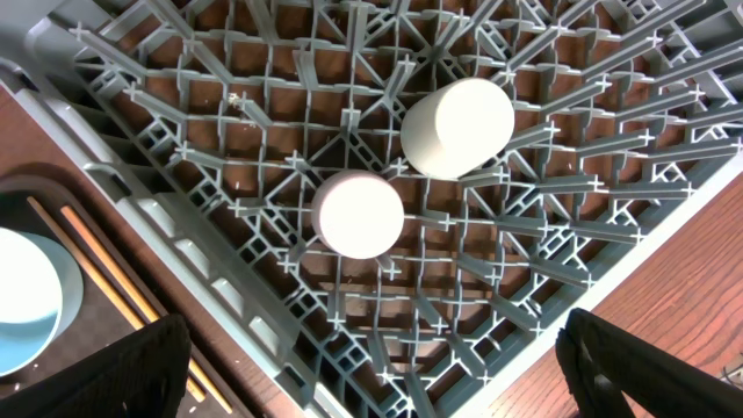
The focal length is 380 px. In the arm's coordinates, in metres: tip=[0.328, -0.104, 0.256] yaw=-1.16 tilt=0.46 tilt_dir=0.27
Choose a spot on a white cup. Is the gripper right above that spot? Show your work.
White cup: pixel (457, 123)
Where the gripper would land: (349, 252)
Gap right in the picture ≈ 0.072 m
Gap up in the picture ≈ 0.097 m
Picture right, in the arm's axes = (cos(yaw), sin(yaw)) = (cos(-1.16), sin(-1.16)) = (0.399, -0.917)
Picture up, in the arm's axes = (-sin(yaw), cos(yaw)) = (0.917, 0.399)
Move = gap right * picture right + gap up * picture up = 0.072 * (0.399, -0.917) + 0.097 * (0.917, 0.399) = (0.118, -0.027) m
New position = tip + move = (0.328, -0.104) + (0.118, -0.027) = (0.446, -0.131) m
Distance to move = sqrt(0.118^2 + (-0.027)^2) = 0.121 m
Lined up (within 0.02 m)? 0.121 >= 0.02, so no
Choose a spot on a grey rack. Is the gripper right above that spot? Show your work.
Grey rack: pixel (360, 364)
Where the gripper would land: (349, 252)
Gap right in the picture ≈ 0.012 m
Gap up in the picture ≈ -0.103 m
Picture right, in the arm's axes = (cos(yaw), sin(yaw)) = (cos(-1.16), sin(-1.16)) = (0.399, -0.917)
Picture up, in the arm's axes = (-sin(yaw), cos(yaw)) = (0.917, 0.399)
Move = gap right * picture right + gap up * picture up = 0.012 * (0.399, -0.917) + (-0.103) * (0.917, 0.399) = (-0.090, -0.052) m
New position = tip + move = (0.328, -0.104) + (-0.090, -0.052) = (0.238, -0.156) m
Distance to move = sqrt((-0.090)^2 + (-0.052)^2) = 0.104 m
Lined up (within 0.02 m)? 0.104 >= 0.02, so no
